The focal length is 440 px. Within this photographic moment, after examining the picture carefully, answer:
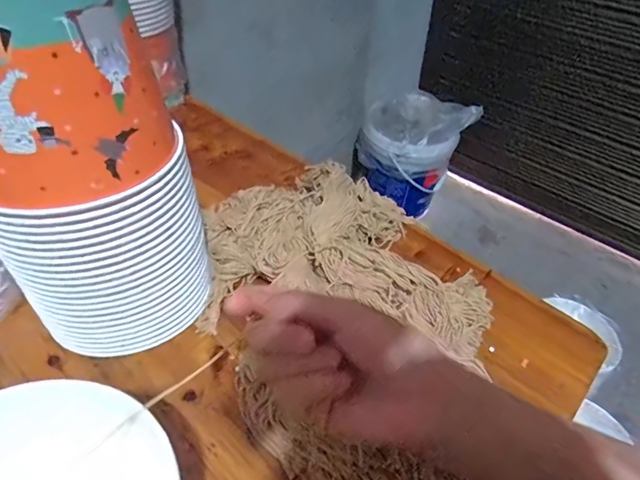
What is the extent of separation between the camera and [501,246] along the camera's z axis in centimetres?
153.0

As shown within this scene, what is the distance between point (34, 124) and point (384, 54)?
1.320 meters

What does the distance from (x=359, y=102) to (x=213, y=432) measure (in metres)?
1.476

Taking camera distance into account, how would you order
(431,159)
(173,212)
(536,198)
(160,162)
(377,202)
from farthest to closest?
(536,198)
(431,159)
(377,202)
(173,212)
(160,162)

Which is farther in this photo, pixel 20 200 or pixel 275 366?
pixel 20 200

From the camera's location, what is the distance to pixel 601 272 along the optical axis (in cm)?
140.7

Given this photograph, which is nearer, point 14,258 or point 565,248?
point 14,258

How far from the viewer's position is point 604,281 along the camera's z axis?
1.358 m

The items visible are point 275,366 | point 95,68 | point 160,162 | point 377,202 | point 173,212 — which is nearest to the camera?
point 275,366

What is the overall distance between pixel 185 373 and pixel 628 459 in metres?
0.357

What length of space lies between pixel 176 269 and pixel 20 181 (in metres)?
0.165

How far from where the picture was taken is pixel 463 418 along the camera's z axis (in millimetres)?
312

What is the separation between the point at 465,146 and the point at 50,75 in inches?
62.01

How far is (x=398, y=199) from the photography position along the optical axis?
5.088 feet

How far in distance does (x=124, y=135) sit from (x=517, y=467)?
14.07 inches

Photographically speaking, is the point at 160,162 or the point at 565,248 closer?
the point at 160,162

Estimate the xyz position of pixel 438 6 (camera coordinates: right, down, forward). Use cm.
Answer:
(39.0, -76.5, 141.8)

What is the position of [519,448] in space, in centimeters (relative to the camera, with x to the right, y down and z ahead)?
(13.5, 14.1, 29.3)

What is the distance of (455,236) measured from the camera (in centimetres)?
162.5

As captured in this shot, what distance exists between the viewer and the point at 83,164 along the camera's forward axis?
31.8 centimetres

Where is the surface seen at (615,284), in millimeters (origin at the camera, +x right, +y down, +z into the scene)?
(939, 141, 1345)

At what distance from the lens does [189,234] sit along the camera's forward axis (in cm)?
44.7

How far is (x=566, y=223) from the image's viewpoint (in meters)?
1.658
